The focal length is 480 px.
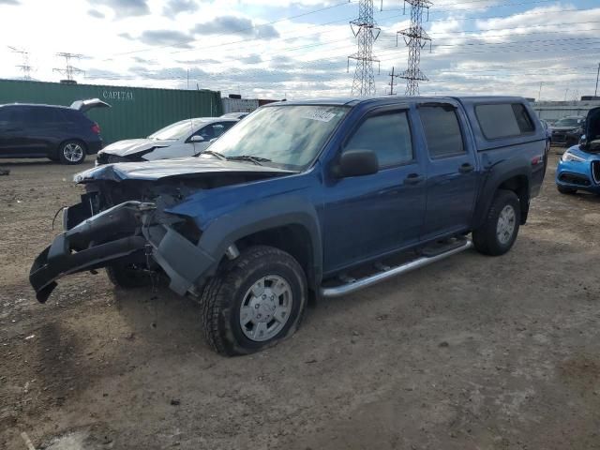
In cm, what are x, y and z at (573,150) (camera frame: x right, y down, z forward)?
(561, -153, 977)

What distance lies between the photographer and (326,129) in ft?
12.7

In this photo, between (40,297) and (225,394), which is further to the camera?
(40,297)

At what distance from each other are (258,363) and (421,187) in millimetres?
2192

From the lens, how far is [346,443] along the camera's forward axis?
256 centimetres

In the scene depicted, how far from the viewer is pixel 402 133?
14.3ft

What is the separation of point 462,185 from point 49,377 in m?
4.01

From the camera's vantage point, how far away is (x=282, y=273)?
11.2 ft

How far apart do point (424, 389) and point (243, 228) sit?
157 centimetres

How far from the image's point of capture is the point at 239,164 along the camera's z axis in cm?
384

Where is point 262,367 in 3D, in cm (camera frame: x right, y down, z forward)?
(-26, 99, 329)

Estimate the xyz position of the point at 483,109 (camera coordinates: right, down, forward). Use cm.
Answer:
(206, -130, 534)

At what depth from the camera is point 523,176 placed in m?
5.78

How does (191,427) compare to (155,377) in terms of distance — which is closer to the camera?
(191,427)

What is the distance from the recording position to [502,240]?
571cm

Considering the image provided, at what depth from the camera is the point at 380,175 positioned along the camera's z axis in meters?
4.04

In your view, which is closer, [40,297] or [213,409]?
[213,409]

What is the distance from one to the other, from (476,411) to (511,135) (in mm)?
3796

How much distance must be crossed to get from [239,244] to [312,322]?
960 millimetres

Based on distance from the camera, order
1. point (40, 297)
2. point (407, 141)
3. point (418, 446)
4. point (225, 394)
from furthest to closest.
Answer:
point (407, 141), point (40, 297), point (225, 394), point (418, 446)

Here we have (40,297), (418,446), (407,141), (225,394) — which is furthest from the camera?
(407,141)

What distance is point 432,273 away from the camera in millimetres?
5238

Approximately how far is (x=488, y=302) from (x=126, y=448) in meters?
3.35
